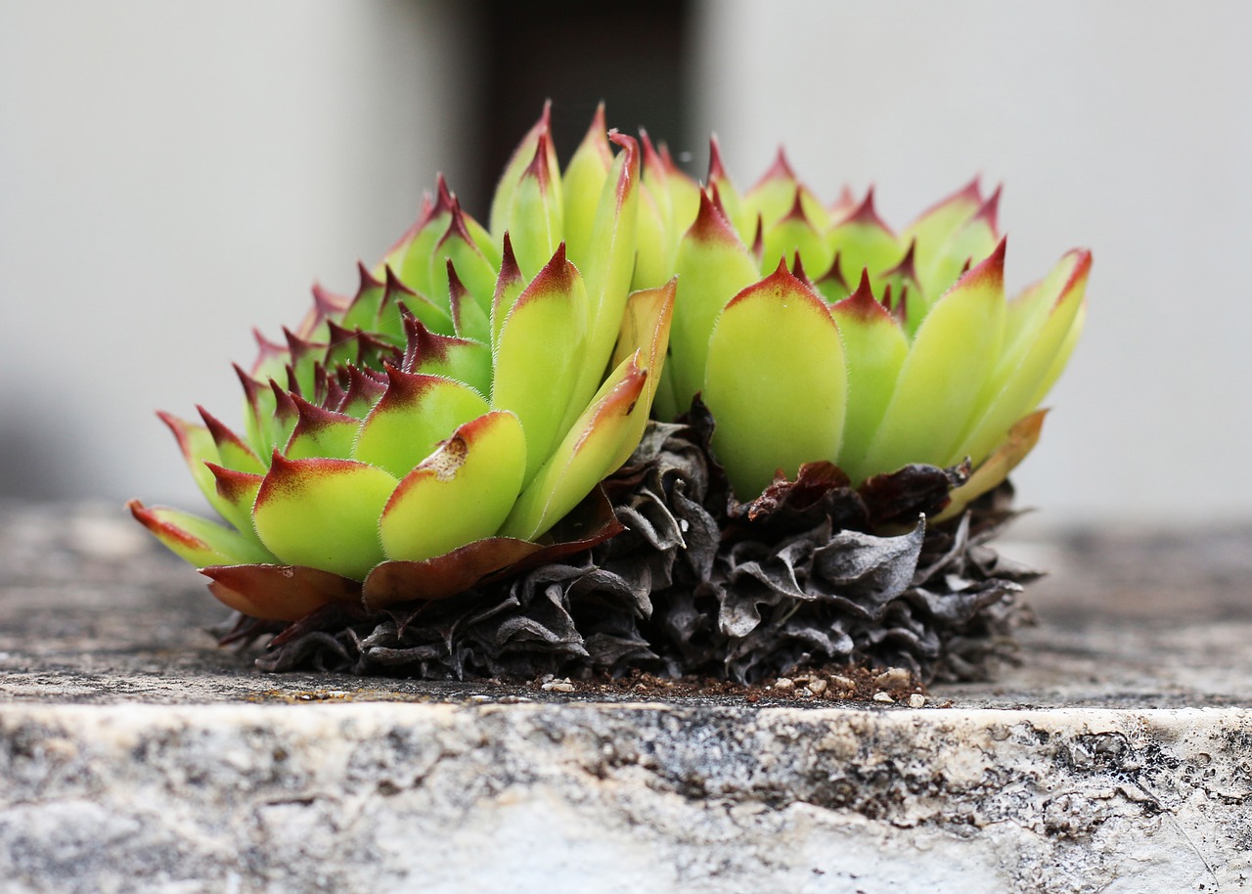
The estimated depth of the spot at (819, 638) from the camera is 9 inches.
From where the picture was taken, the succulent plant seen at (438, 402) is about 8 inches away.
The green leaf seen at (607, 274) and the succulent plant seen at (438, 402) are 1 inch apart.
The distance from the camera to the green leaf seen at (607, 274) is 8 inches.
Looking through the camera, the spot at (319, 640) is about 9 inches away.
